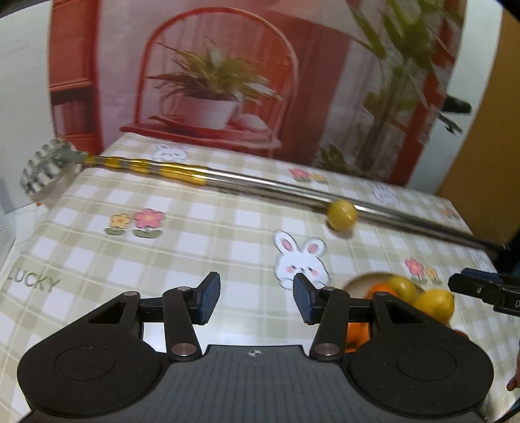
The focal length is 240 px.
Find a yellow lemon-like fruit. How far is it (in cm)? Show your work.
Location: (342, 213)
Edge pixels: (333, 229), (350, 202)
Size in the image = sqrt((350 - 333)**2 + (229 - 202)**2) = 32 px
Actual size ~ 4.8 cm
Depth = focal length * actual size / size in the image = 240 * 4.8 / 32 = 36.0 cm
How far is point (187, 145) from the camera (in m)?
0.495
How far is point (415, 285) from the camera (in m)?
0.266
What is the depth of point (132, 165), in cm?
36.9
